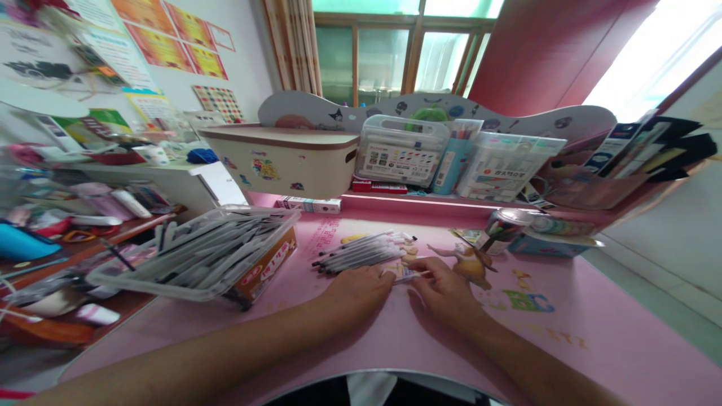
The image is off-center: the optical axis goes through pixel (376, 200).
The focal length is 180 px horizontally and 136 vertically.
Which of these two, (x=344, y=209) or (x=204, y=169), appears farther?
(x=204, y=169)

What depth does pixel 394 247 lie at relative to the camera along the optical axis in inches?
15.49

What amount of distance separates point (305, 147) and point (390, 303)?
35.6 cm

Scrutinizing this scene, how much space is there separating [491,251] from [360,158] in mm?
394

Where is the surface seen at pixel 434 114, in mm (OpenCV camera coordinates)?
(113, -223, 341)

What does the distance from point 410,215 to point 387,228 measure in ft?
0.42

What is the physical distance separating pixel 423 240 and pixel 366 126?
1.170ft

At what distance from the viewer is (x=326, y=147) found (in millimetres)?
258

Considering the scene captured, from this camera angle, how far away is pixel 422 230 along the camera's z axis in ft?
1.55

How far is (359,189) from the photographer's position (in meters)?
0.37

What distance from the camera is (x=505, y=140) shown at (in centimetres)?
28.5

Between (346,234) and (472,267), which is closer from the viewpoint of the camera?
(472,267)

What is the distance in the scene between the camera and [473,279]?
338 millimetres

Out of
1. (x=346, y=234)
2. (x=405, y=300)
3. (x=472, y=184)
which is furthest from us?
(x=346, y=234)

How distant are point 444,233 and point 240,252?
16.80 inches

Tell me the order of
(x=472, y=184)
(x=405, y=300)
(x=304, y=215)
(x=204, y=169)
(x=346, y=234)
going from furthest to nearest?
(x=204, y=169), (x=304, y=215), (x=346, y=234), (x=472, y=184), (x=405, y=300)

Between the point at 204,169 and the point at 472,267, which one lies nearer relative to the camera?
the point at 472,267

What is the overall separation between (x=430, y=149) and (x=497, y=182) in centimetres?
14.9

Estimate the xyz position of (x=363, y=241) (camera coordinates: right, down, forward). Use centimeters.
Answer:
(-2.8, 12.6, 40.5)

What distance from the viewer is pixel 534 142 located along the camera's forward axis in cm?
27.2

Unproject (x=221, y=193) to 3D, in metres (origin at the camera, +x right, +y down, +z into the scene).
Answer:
(-0.763, -0.042, 0.862)

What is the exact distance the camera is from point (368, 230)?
0.46 meters

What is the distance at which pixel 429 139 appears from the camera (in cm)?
32.8
